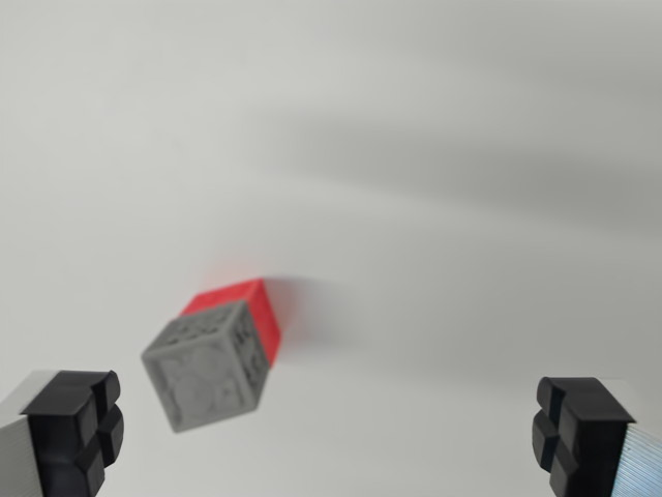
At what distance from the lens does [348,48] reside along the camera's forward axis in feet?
1.186

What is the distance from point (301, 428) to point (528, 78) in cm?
31.9

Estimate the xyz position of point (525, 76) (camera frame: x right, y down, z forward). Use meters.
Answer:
(0.128, -0.120, 0.362)

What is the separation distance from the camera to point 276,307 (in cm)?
40.9

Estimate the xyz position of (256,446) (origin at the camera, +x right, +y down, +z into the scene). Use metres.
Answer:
(-0.070, 0.164, 0.440)

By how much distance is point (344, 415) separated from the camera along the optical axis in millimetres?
431

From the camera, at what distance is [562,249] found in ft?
1.280

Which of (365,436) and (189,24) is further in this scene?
(365,436)

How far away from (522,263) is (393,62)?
0.174 metres

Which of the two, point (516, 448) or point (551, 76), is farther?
point (516, 448)

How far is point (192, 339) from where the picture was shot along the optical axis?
311 millimetres

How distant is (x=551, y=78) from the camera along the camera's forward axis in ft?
1.187

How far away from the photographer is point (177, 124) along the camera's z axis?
14.86 inches

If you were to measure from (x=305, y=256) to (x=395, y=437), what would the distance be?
6.69 inches

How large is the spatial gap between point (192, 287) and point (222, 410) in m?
0.125

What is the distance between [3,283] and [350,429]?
29.7cm

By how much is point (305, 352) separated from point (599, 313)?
22.8 centimetres

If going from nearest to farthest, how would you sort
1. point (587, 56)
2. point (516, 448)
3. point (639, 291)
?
point (587, 56) → point (639, 291) → point (516, 448)

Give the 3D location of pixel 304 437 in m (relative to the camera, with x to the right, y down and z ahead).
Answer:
(-0.029, 0.155, 0.437)

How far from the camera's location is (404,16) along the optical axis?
35.5 centimetres

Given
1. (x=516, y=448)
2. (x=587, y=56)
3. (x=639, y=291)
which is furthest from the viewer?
(x=516, y=448)

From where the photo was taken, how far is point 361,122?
0.373 meters

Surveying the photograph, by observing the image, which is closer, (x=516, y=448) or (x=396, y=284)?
(x=396, y=284)
